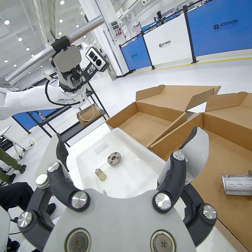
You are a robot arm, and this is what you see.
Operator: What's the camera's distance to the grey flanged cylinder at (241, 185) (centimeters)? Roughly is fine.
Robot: It's about 20 cm away.
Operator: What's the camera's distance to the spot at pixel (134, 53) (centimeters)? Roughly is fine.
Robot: It's about 392 cm away.
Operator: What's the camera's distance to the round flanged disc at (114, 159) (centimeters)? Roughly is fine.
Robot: It's about 44 cm away.
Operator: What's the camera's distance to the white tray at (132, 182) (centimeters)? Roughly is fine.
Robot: It's about 36 cm away.
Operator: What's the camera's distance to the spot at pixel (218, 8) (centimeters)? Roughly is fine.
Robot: It's about 180 cm away.
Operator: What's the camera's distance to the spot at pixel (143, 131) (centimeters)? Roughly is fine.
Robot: It's about 52 cm away.
